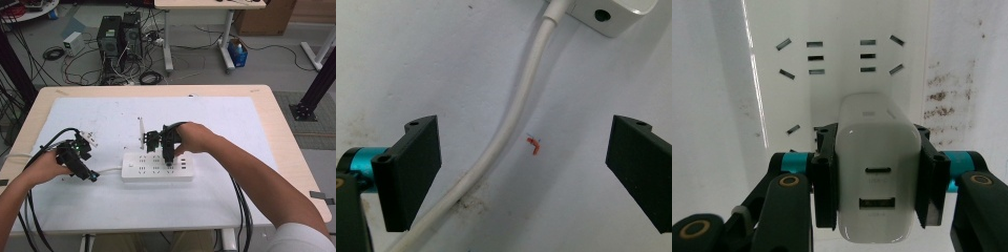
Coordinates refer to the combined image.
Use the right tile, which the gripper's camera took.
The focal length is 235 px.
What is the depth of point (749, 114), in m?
0.147
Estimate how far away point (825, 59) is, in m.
0.112
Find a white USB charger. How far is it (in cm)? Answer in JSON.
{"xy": [878, 182], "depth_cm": 8.2}
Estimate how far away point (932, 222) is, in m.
0.081
